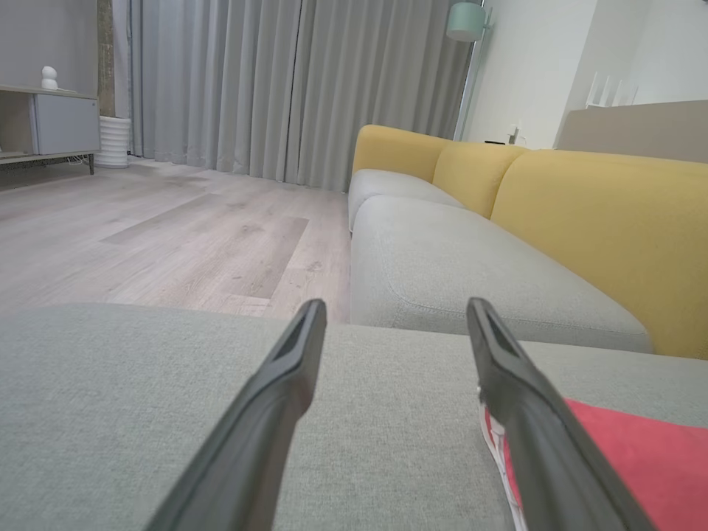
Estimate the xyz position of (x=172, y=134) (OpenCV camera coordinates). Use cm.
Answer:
(-163.9, -118.7, 346.7)

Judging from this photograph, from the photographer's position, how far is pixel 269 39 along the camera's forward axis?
323.4 cm

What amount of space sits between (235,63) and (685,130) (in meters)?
3.352

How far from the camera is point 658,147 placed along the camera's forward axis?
1097mm

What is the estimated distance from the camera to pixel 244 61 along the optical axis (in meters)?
3.291

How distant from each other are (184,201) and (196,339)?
85.37 inches

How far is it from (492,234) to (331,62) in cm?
285.9

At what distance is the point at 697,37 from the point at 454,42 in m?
2.311

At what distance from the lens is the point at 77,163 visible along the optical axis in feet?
9.094

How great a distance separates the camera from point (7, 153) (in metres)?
1.991

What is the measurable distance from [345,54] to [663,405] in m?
3.591

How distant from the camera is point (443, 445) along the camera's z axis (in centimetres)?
24.3

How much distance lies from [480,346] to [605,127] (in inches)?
67.97

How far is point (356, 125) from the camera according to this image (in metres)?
3.454

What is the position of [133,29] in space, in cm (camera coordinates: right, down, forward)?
(-183.9, -197.7, 320.1)

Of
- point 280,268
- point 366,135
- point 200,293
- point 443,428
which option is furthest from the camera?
point 366,135

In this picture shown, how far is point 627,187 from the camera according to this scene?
83.4 centimetres

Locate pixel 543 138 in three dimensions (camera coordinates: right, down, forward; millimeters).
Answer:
(995, -674, 1817)

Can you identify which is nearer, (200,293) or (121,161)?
(200,293)

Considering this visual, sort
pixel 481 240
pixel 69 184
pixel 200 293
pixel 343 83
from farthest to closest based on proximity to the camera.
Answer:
pixel 343 83
pixel 69 184
pixel 200 293
pixel 481 240

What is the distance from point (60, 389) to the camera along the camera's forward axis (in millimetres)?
264

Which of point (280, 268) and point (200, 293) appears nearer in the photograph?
point (200, 293)

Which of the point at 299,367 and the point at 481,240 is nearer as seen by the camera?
the point at 299,367
